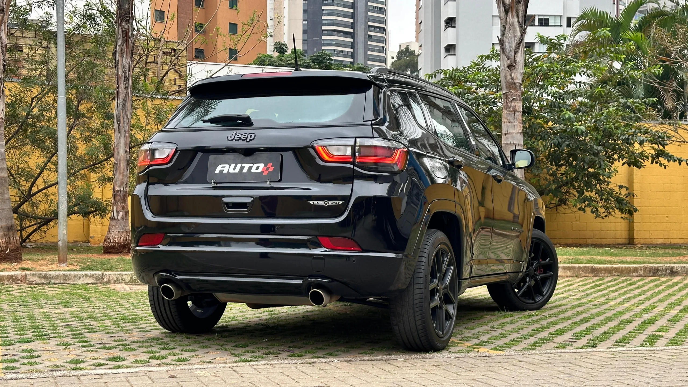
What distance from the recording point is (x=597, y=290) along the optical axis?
9664 millimetres

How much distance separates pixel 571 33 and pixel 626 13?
5.19 metres

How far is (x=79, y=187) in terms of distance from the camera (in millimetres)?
15938

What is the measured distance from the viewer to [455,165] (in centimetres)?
542

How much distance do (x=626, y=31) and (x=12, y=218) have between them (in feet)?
89.2

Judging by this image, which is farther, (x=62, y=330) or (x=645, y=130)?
(x=645, y=130)

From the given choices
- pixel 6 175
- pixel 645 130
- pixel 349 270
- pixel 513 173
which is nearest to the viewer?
pixel 349 270

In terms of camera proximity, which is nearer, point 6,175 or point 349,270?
point 349,270

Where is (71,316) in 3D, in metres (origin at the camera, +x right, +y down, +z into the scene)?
(-2.45, 1.11, 6.84)

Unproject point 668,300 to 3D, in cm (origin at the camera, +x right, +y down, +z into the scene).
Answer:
(364, 121, 854)

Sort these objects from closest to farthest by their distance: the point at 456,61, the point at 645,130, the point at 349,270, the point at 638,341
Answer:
the point at 349,270 → the point at 638,341 → the point at 645,130 → the point at 456,61

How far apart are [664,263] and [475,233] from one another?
25.7 ft

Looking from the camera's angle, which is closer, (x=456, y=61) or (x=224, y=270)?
(x=224, y=270)

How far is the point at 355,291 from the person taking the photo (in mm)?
4570

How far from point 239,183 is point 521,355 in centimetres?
217

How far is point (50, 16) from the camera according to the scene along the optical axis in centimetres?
1617

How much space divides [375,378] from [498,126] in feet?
45.4

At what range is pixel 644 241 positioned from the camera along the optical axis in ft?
63.3

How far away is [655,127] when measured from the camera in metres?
17.5

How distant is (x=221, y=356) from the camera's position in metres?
4.90

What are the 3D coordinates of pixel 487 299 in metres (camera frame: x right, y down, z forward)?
(1.62, 1.20, 8.63)

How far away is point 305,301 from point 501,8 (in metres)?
8.60

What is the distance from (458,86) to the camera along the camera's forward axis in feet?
58.7
